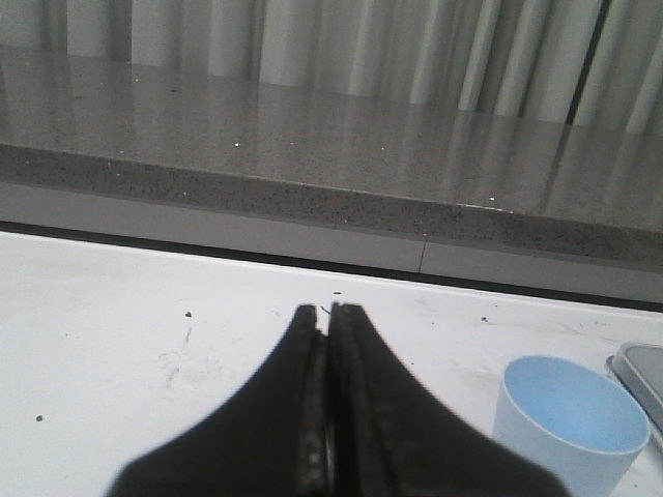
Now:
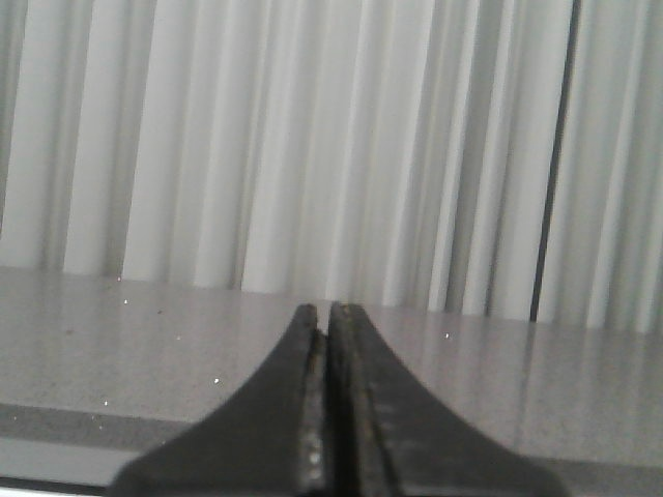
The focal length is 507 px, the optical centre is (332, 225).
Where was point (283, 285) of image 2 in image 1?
[303, 77]
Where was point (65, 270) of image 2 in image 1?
[69, 52]
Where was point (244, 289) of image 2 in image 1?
[262, 80]
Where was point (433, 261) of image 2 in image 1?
[469, 54]
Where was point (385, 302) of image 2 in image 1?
[413, 101]
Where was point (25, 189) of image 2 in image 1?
out of view
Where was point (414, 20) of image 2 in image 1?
out of view
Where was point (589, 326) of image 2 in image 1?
[628, 132]
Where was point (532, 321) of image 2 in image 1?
[569, 124]
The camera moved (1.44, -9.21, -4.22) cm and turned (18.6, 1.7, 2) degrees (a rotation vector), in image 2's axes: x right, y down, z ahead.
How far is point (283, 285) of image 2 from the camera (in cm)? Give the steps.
Match in image 1: (303, 77)
Lens distortion: small
With the camera's turn undone = (303, 77) rotated by (-18.6, -1.7, -2) degrees = (287, 247)
Disparity in y = 247 - 285 = -38 px
Pixels from centre = 247 - 225 = 22 px
Depth = (focal length × move down - pixels from centre × move ahead) / disparity = (507 × (-9.21) - 22 × (-4.22)) / (-38) = (-4669.47 - (-92.84)) / (-38) = -4576.63 / (-38) = 120.4 cm
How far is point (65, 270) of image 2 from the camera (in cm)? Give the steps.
Match in image 1: (69, 52)
Lens distortion: small
With the camera's turn undone = (69, 52) rotated by (-18.6, -1.7, -2) degrees = (61, 231)
Disparity in y = 231 - 270 = -39 px
Pixels from centre = 231 - 225 = 6 px
Depth = (focal length × move down - pixels from centre × move ahead) / disparity = (507 × (-9.21) - 6 × (-4.22)) / (-39) = (-4669.47 - (-25.32)) / (-39) = -4644.15 / (-39) = 119.1 cm
